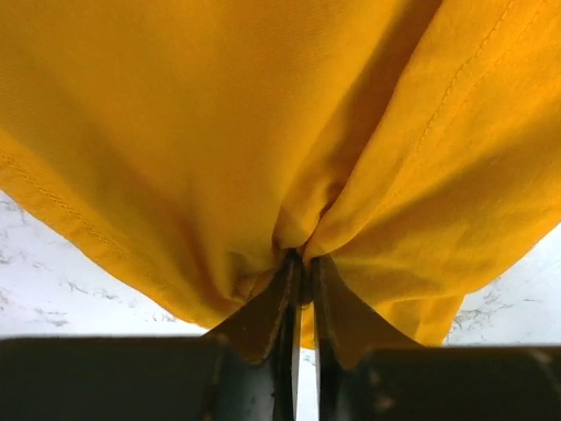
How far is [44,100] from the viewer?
102mm

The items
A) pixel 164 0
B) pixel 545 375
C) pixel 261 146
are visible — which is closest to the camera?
pixel 545 375

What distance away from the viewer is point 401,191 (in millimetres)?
124

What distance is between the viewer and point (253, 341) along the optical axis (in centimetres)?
7.5

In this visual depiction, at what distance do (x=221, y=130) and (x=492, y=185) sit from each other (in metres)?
0.078

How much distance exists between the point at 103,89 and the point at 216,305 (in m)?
0.073

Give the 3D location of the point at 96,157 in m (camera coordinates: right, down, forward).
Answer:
(-0.047, -0.013, 0.112)

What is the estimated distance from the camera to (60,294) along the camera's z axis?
152 mm

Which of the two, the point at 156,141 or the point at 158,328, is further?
the point at 158,328

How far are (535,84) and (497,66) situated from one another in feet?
0.040

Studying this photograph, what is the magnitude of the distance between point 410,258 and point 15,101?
0.113 meters

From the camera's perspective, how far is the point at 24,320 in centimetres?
15.8

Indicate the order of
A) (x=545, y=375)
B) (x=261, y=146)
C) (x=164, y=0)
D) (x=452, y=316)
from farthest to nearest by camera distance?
(x=452, y=316) > (x=261, y=146) > (x=164, y=0) > (x=545, y=375)

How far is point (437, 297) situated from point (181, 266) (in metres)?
0.085

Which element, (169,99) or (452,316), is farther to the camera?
(452,316)

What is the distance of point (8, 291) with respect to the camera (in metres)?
0.149

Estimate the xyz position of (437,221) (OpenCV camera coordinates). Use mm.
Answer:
(47, 3, 127)

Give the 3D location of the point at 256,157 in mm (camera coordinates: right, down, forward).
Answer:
(-6, -14, 115)

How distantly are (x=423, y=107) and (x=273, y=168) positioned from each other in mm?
42

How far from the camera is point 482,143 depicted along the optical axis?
0.115 m

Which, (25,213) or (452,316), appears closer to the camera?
(25,213)

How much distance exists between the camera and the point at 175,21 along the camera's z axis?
9.6 cm

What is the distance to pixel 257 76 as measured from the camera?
0.104 m
